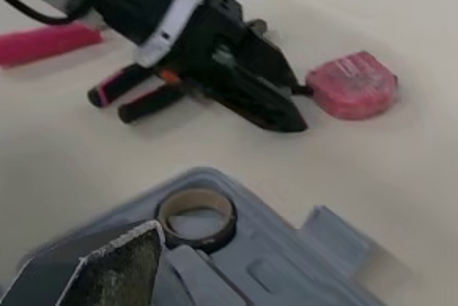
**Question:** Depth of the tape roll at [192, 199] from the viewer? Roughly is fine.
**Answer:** 0.34 metres

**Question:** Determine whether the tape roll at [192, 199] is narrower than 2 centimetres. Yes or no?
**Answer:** no

